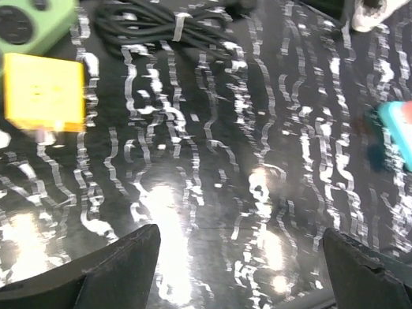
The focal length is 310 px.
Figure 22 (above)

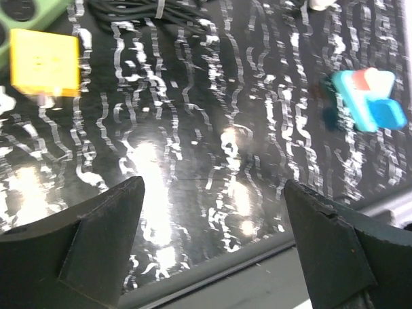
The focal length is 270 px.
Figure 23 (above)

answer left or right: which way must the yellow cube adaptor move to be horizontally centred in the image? right
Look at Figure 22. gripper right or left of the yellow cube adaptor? right
